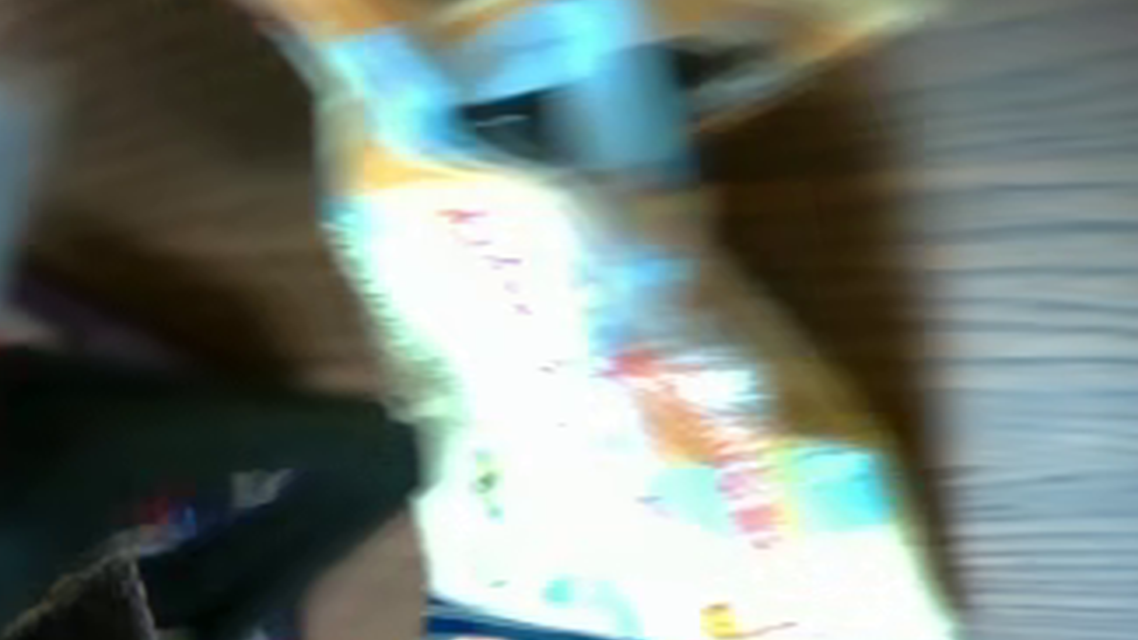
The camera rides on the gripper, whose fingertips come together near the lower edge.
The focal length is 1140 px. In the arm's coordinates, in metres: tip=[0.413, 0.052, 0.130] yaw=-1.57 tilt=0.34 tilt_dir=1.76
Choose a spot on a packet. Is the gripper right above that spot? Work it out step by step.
Packet: at (667, 512)
Spot straight below the gripper: (941, 59)
Error right in the image: about -0.041 m
Error up in the image: about -0.095 m
Image right, in the arm's axes = (cos(yaw), sin(yaw)) = (cos(-1.57), sin(-1.57)) = (0.001, -1.000)
Image up, in the arm's axes = (-sin(yaw), cos(yaw)) = (1.000, 0.001)
Move = error right * image right + error up * image up = -0.041 * (0.001, -1.000) + (-0.095) * (1.000, 0.001) = (-0.095, 0.041) m
Target = tip + move = (0.413, 0.052) + (-0.095, 0.041) = (0.318, 0.093) m
Distance to move = sqrt((-0.095)^2 + 0.041^2) = 0.103 m
Lined up (within 0.02 m)? 0.103 >= 0.02, so no
